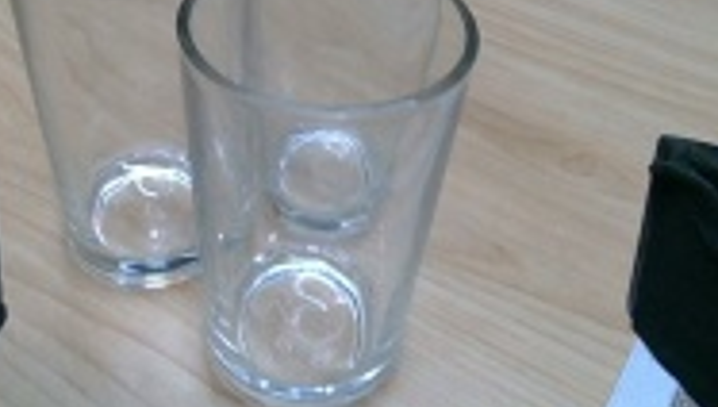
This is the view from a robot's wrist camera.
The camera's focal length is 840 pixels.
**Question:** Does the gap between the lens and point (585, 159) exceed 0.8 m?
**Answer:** No.

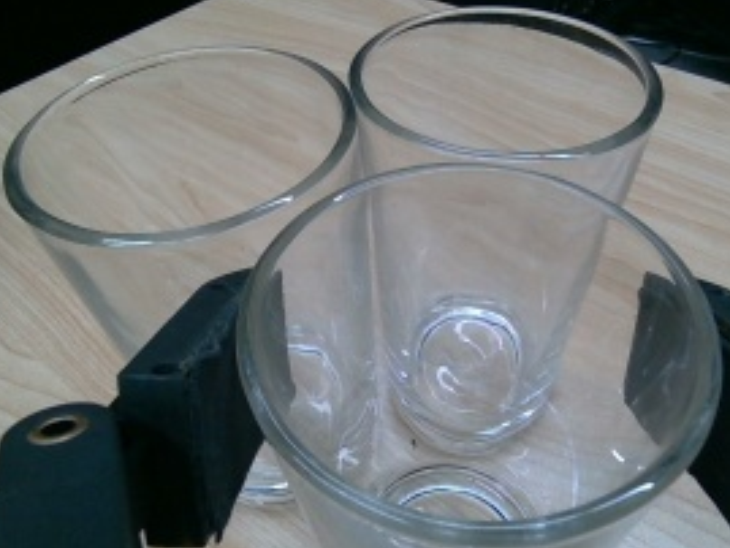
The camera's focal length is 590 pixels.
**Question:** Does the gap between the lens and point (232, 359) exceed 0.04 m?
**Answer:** Yes.

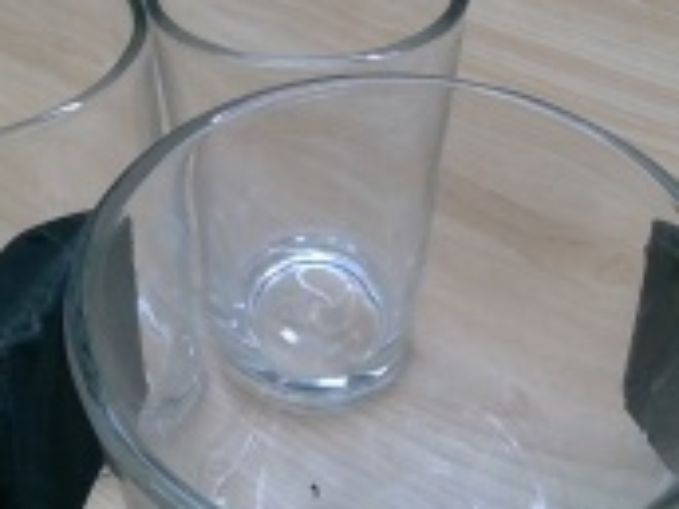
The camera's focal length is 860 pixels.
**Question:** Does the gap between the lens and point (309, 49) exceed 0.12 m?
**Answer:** Yes.

